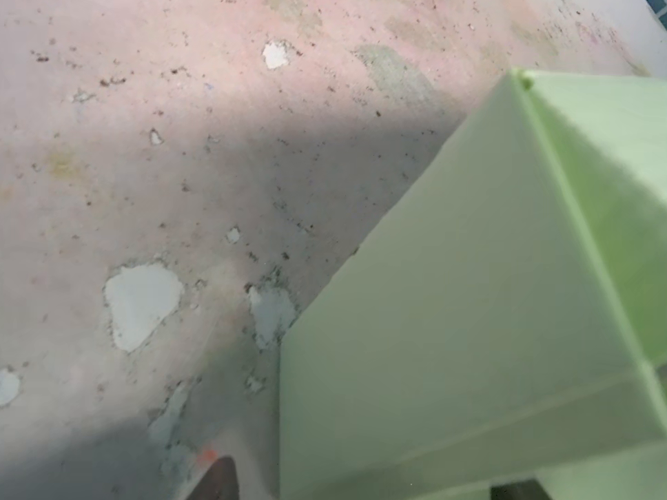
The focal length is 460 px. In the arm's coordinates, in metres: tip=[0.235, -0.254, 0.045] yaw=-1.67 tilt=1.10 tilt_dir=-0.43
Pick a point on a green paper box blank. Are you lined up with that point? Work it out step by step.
Green paper box blank: at (620, 213)
Where the gripper would land if it went straight down: (357, 476)
Offset right in the image ~ -0.001 m
Offset up in the image ~ 0.024 m
Image right, in the arm's axes = (cos(yaw), sin(yaw)) = (cos(-1.67), sin(-1.67)) = (-0.099, -0.995)
Image up, in the arm's axes = (-sin(yaw), cos(yaw)) = (0.995, -0.099)
Move = offset right * image right + offset up * image up = -0.001 * (-0.099, -0.995) + 0.024 * (0.995, -0.099) = (0.024, -0.001) m
New position = tip + move = (0.235, -0.254) + (0.024, -0.001) = (0.259, -0.255) m
Distance to move = sqrt(0.024**2 + (-0.001)**2) = 0.024 m
Lined up (within 0.02 m)? 0.024 >= 0.02, so no
